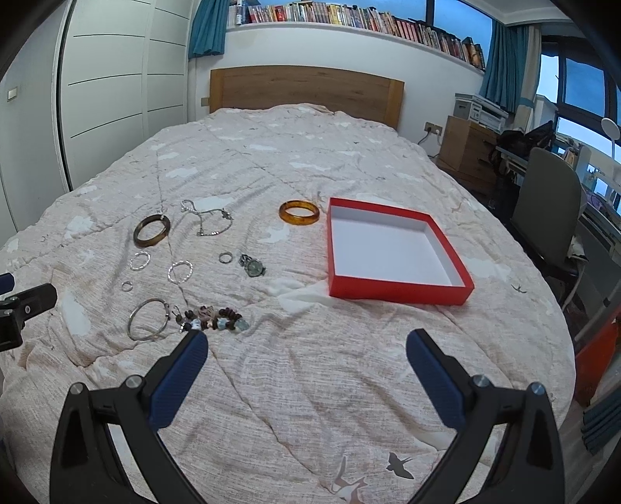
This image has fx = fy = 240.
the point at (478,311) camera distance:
0.277 m
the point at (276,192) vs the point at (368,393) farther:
The point at (276,192)
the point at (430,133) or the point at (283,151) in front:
The point at (283,151)
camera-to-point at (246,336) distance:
0.232 m
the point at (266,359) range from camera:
0.214 m
